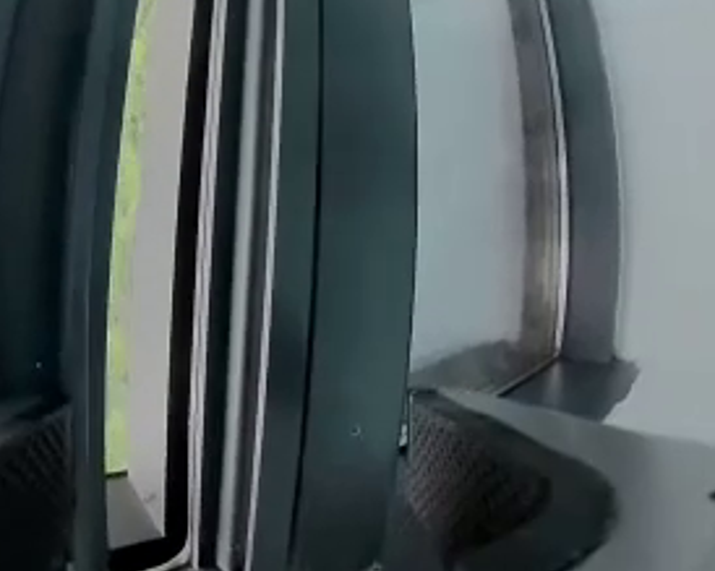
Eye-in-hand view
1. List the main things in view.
Dark upright frames, pale panels, dark textured pads, a strip of green
2. I'd like the distance from the camera to the bar at 264,191. [millimetres] No need to be exact. Number only.
114
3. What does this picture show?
A blurry, distorted close-up of dark upright frames beside pale surfaces, with dark textured pads near the bottom and a strip of green showing through a gap on the left.
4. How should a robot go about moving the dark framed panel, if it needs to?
Push or pull it slowly by its frame, keeping the gripper clear of the gap along its edge.
